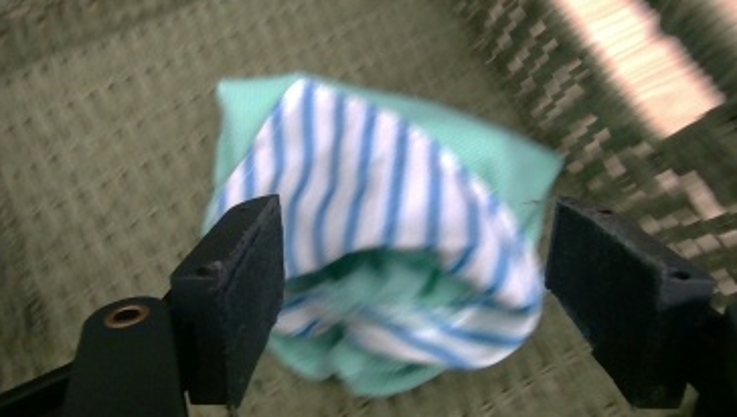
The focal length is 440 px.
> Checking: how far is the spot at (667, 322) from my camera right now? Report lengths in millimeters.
About 67mm.
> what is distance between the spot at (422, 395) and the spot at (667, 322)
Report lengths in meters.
About 0.146m.
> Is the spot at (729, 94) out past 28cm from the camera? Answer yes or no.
No.
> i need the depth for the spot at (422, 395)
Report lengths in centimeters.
About 19.5cm.
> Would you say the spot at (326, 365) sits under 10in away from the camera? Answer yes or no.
Yes.
